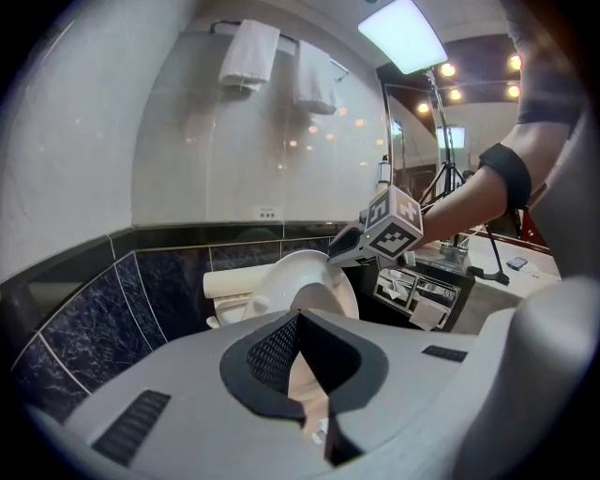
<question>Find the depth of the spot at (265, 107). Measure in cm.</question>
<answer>35.7 cm.</answer>
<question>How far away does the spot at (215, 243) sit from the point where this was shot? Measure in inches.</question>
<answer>15.1 in.</answer>
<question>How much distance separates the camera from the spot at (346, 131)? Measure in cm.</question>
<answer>53.8 cm.</answer>
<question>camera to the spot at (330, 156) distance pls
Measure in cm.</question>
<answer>52.1 cm.</answer>
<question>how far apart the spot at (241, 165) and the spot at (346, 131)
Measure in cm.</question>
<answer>50.1 cm.</answer>
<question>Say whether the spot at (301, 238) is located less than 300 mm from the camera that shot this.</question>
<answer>No.</answer>
